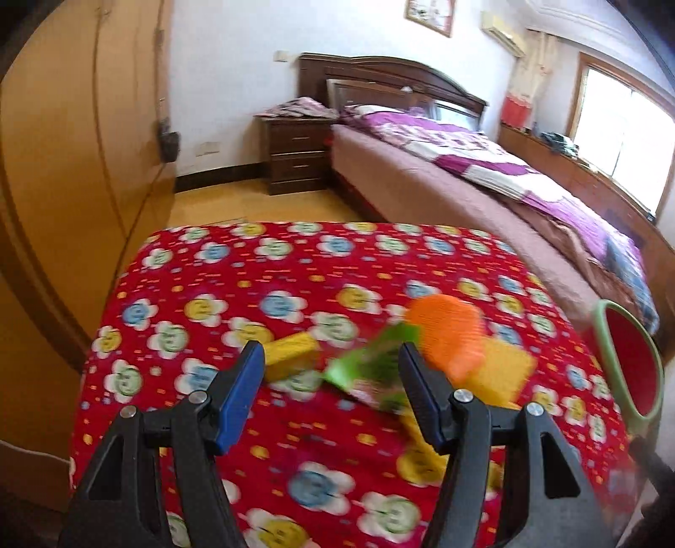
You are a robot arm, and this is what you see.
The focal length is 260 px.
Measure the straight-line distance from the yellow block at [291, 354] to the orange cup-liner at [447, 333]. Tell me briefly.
About 0.109 m, straight-line.
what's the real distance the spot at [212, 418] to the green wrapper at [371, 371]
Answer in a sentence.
That's roughly 0.140 m.
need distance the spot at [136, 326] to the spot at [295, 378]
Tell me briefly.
Approximately 0.161 m.
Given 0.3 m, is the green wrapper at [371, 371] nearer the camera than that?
yes
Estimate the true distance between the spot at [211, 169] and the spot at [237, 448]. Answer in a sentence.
It comes to 1.905 m.
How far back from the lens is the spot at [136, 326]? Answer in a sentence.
It's roughly 0.189 m from the lens.
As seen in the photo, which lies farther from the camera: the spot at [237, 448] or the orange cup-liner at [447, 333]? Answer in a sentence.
My answer is the orange cup-liner at [447, 333].
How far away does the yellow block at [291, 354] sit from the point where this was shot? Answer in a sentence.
It's roughly 0.167 m from the lens.
